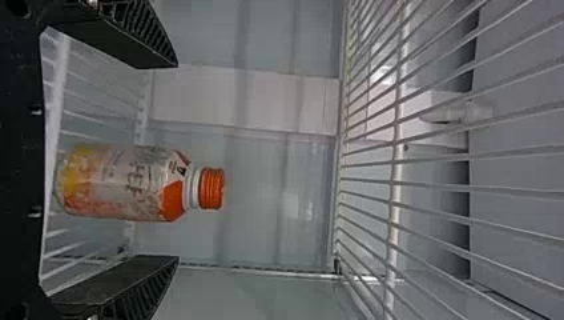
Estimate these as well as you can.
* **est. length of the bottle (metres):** 0.128
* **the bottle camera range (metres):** 0.229
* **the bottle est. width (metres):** 0.063
